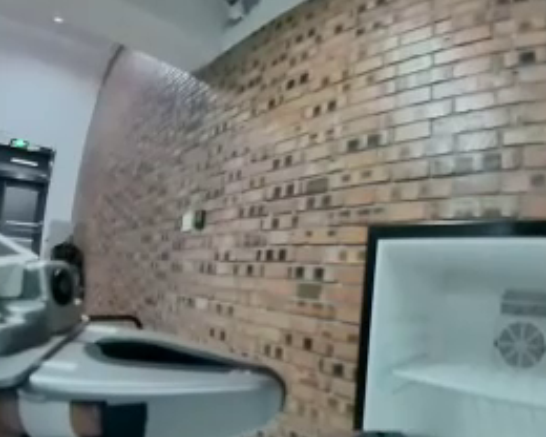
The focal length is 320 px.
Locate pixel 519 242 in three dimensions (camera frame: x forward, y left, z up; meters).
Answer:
(0.290, -0.278, -0.018)

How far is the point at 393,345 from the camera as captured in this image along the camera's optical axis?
1.426ft

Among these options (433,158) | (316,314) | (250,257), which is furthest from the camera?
(250,257)

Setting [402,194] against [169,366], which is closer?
[169,366]

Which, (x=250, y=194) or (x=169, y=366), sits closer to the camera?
(x=169, y=366)

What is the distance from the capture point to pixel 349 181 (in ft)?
3.31

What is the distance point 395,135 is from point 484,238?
0.66 metres

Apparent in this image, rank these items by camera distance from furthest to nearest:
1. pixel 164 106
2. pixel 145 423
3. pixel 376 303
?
1. pixel 164 106
2. pixel 376 303
3. pixel 145 423

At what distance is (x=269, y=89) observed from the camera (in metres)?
1.50

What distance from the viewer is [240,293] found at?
4.480 ft

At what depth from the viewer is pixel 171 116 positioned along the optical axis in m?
2.48

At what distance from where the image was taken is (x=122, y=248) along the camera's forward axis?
2.88 m

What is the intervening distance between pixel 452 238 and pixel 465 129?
0.54 meters

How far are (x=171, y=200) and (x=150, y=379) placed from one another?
2.11m

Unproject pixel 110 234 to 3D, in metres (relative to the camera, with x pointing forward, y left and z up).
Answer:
(3.358, 1.685, -0.118)

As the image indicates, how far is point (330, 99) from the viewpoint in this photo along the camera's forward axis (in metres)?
1.17

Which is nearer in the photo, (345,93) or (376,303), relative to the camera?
(376,303)

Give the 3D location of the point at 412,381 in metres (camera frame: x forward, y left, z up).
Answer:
(0.460, -0.229, -0.280)

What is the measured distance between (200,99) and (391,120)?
1.49 m

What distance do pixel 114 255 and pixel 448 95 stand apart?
313.3cm

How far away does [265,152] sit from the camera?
4.622 ft

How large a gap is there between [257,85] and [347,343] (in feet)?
4.21

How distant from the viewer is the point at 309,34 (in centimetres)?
137.0
